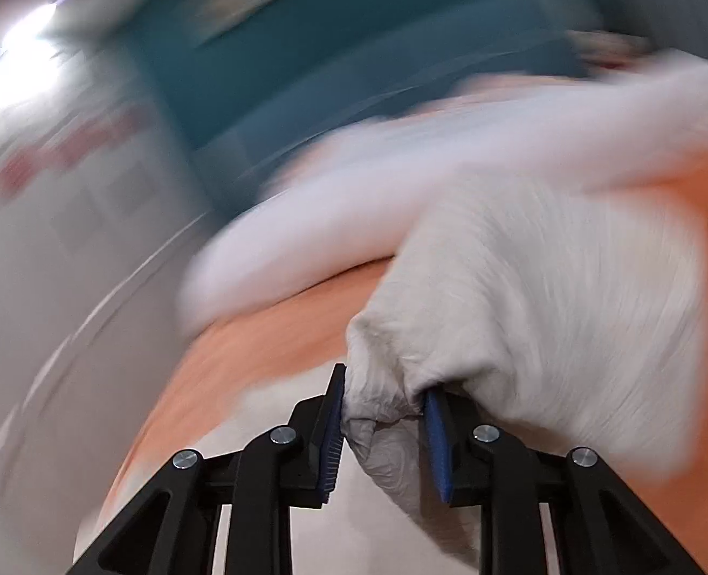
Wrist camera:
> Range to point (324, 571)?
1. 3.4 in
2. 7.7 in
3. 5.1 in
2
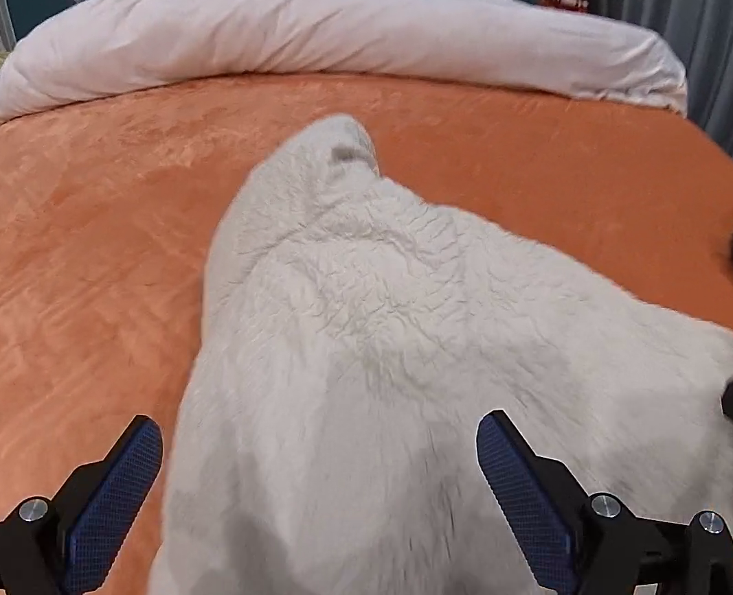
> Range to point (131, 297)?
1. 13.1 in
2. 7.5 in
1
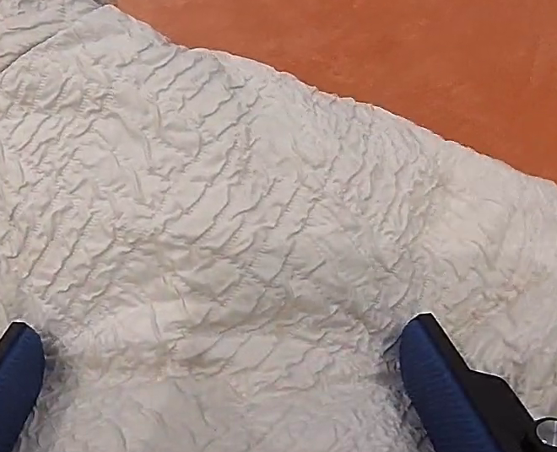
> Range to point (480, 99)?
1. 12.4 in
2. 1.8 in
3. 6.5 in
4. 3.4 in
1
